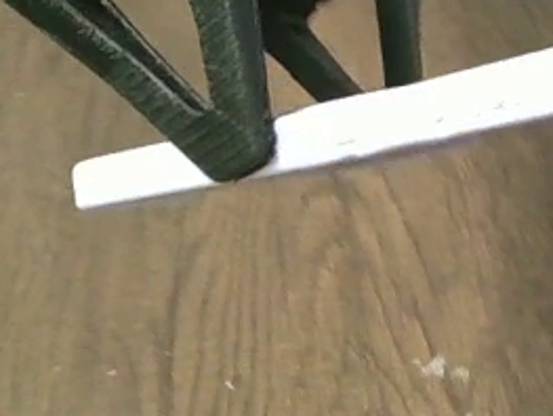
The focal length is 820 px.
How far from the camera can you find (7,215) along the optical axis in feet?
1.71

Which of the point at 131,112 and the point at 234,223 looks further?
the point at 131,112

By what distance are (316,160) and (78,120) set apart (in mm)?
433

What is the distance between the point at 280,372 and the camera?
18.03 inches

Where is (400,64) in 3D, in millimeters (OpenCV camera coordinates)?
(36, -41, 230)

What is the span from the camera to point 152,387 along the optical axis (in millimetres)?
452

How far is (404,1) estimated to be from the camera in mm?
230

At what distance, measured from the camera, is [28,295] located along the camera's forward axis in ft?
1.59

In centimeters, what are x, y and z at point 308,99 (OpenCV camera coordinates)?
(2.4, -7.9, 59.0)

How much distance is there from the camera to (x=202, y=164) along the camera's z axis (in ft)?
0.57

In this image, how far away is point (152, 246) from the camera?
50.8 cm

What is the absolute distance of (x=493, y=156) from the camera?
22.13 inches

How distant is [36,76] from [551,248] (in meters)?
0.38

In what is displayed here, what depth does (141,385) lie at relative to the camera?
0.45 meters

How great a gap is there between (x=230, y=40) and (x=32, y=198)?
1.287ft

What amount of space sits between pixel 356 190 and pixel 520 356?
15.0 cm

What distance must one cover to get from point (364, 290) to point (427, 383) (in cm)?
6.7

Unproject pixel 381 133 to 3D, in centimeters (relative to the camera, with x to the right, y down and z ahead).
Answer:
(2.1, -1.5, 15.8)

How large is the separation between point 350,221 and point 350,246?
0.066 feet

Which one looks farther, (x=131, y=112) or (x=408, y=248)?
(x=131, y=112)
